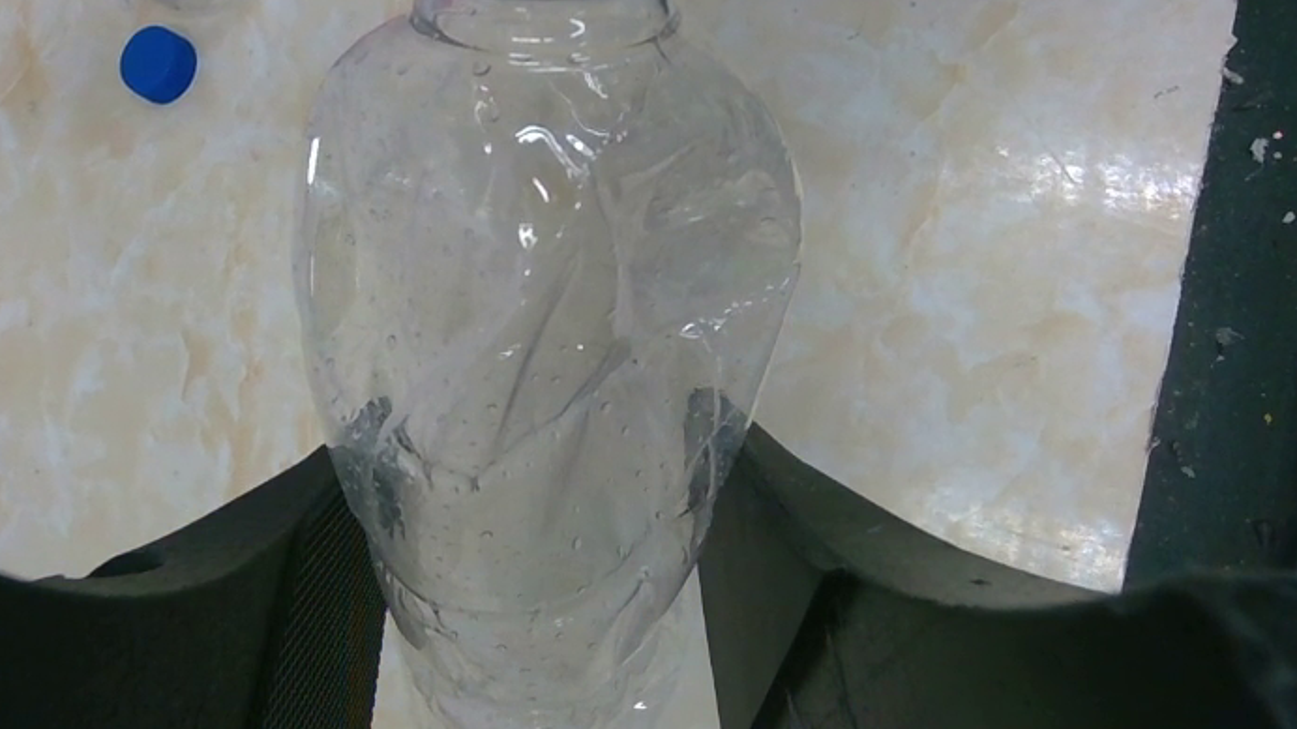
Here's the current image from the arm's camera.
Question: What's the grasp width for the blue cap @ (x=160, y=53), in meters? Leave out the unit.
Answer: 0.030

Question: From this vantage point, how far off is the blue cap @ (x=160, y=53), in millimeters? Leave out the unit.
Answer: 328

